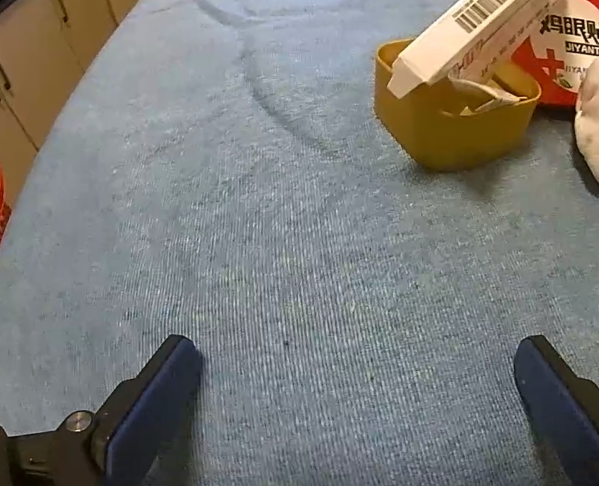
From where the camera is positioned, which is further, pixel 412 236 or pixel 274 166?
pixel 274 166

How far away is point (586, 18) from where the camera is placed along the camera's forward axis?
131 millimetres

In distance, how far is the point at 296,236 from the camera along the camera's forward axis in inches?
5.43

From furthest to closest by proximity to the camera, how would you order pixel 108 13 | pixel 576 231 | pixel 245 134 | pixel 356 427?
pixel 108 13 → pixel 245 134 → pixel 576 231 → pixel 356 427

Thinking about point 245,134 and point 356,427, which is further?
point 245,134

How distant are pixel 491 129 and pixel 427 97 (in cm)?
3.3

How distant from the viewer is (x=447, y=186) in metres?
0.141

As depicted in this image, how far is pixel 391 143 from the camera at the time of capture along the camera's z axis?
15.9cm

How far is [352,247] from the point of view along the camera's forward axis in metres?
0.132

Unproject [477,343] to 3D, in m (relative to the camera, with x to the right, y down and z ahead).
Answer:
(0.054, 0.032, 0.106)

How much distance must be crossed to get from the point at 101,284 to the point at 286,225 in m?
0.079

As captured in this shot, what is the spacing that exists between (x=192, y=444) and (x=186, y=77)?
0.654 feet

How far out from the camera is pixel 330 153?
0.523 ft

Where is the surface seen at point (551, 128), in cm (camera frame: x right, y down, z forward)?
(12.4, -5.7, 15.3)

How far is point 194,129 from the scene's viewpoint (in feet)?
0.597

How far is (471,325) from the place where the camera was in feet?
0.360

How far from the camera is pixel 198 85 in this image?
20.6 cm

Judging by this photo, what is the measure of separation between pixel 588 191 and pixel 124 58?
0.316m

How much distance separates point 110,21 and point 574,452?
1.721 m

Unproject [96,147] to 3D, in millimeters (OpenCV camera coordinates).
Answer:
(-116, -51, 188)

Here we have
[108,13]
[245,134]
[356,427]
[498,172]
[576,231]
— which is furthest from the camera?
[108,13]

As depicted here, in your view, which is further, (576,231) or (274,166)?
(274,166)

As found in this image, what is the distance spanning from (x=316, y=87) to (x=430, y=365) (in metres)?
0.148
